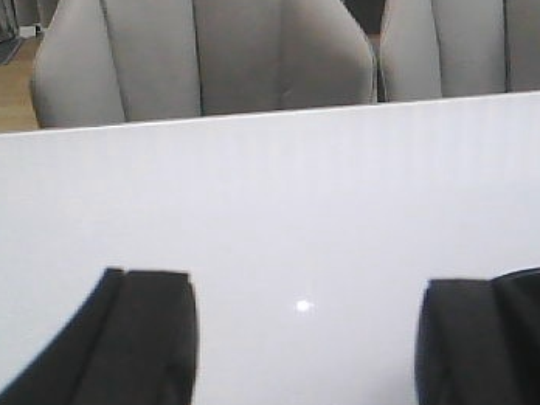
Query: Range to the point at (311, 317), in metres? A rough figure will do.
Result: 0.56 metres or so.
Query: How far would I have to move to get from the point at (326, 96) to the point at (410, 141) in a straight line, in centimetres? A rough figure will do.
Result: Close to 32 centimetres.
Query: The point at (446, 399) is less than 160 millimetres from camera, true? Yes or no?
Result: yes
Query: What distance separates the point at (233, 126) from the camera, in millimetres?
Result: Its depth is about 876 millimetres.
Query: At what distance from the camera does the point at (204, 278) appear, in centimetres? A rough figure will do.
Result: 61 centimetres from the camera.
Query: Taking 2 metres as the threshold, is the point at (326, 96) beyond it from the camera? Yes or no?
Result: no
